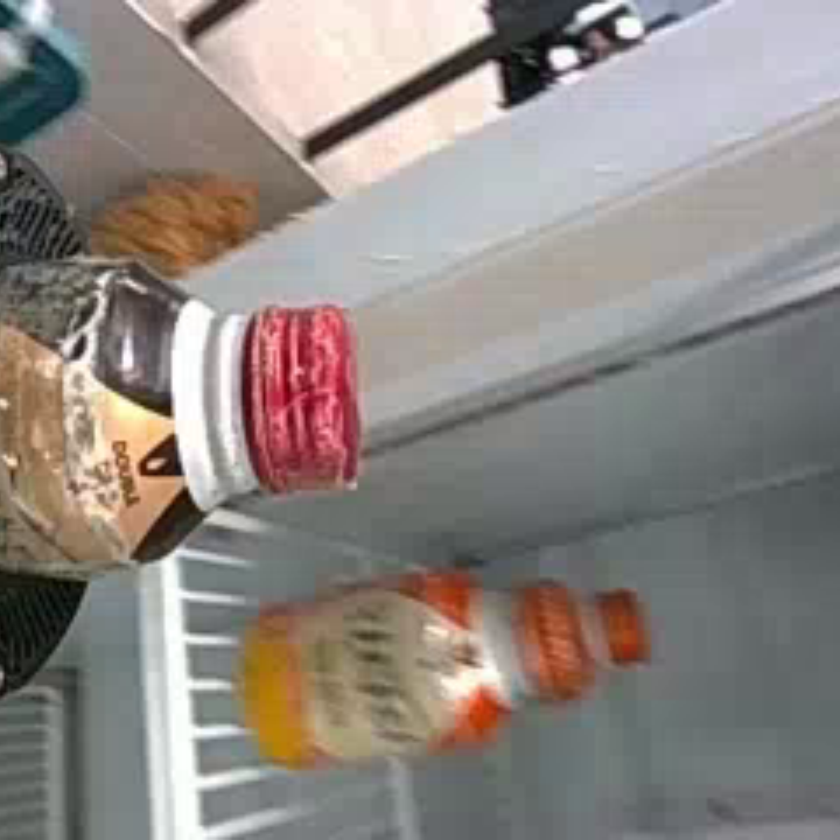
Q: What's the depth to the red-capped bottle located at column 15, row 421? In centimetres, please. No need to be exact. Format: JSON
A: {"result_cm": 12}
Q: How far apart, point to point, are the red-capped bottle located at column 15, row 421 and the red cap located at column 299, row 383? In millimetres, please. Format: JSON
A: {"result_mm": 47}
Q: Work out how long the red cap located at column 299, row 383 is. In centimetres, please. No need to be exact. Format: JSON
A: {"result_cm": 3}
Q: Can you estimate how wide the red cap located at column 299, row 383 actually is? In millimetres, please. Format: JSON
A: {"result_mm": 18}
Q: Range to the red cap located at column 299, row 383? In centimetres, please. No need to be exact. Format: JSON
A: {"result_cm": 12}
